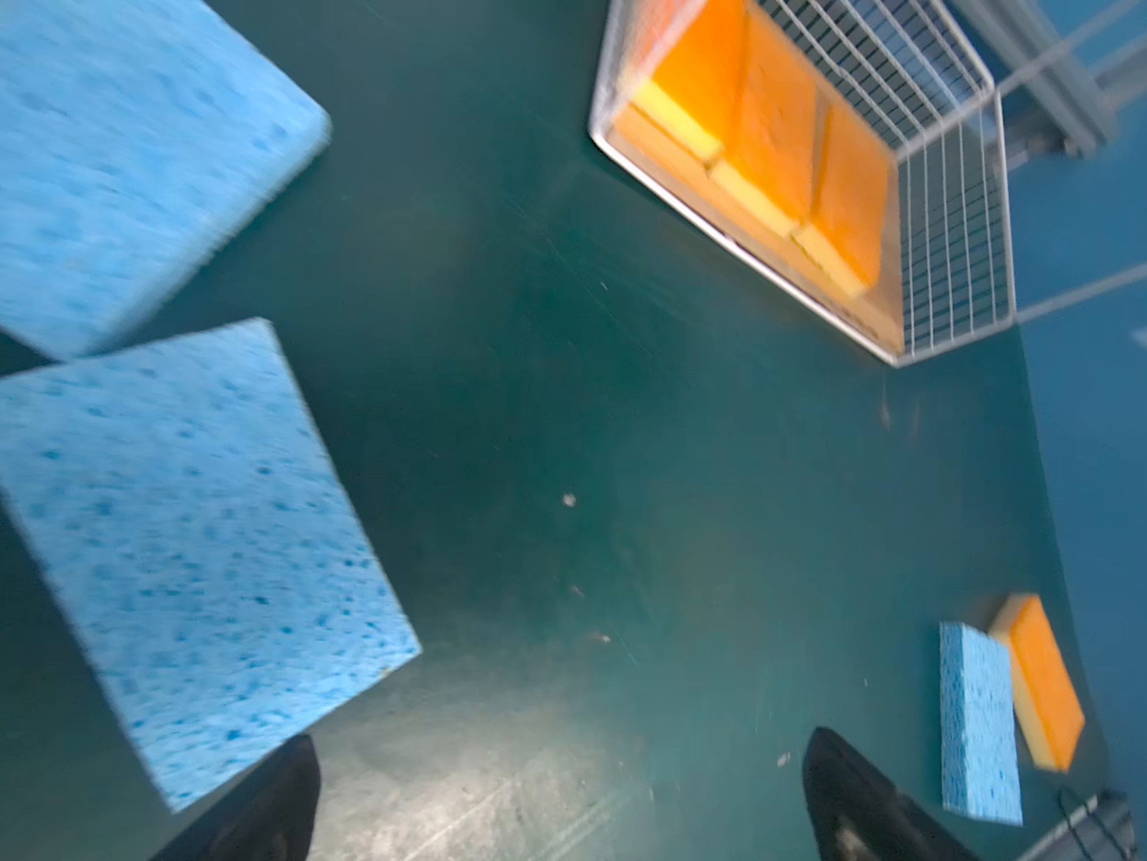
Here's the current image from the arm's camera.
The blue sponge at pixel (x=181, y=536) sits fourteen centimetres from the camera.
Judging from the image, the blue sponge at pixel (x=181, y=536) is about twelve centimetres long.
